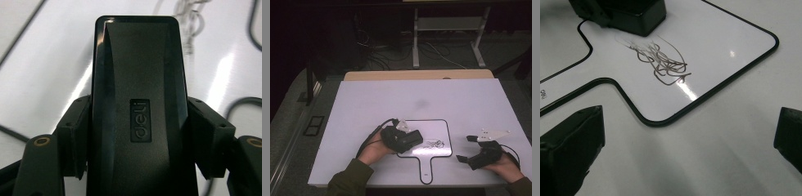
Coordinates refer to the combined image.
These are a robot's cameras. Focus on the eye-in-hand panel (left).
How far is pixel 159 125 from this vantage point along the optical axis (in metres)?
0.078

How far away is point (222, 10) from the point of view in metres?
0.145

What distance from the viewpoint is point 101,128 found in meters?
0.076

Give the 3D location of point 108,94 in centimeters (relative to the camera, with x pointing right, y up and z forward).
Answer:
(-1.0, 0.2, 8.0)

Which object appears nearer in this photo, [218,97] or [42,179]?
[42,179]

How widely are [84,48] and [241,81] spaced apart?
115mm

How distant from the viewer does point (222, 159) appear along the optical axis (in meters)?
0.067

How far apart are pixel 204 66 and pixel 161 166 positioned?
87 mm

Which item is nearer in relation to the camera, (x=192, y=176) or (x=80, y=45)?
(x=192, y=176)

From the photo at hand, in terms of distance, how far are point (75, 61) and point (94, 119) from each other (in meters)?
0.068

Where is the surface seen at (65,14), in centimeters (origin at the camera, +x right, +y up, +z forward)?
(-5.4, 6.8, 14.1)

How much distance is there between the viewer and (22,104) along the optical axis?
11.8 cm

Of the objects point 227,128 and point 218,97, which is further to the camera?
point 218,97

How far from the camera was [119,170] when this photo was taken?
0.071 m

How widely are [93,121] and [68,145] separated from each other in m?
0.016

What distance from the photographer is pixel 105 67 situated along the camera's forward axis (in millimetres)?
84

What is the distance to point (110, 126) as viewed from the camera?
0.250 feet
